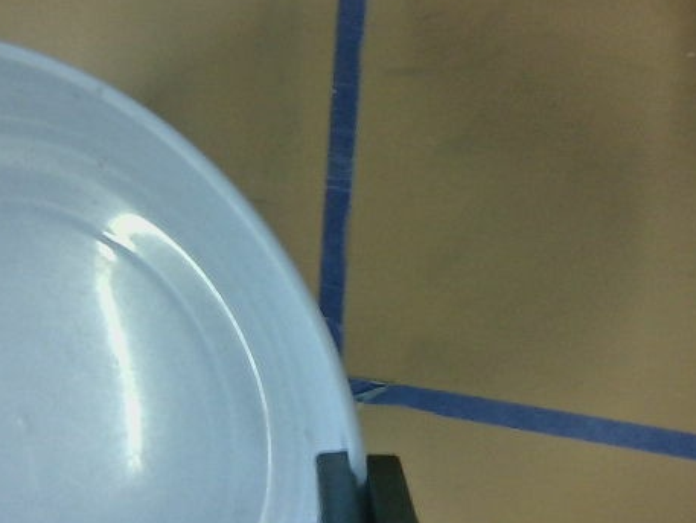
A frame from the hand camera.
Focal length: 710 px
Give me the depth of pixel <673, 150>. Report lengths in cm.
Approx. 24 centimetres.

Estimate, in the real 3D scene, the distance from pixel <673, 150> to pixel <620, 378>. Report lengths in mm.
Approx. 81 millimetres.

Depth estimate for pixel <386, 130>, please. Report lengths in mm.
Approx. 256 millimetres.

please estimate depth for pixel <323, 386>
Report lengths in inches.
Approx. 6 inches.

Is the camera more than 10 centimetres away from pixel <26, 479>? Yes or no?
Yes.

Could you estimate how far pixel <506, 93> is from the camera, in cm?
Approx. 25 centimetres.

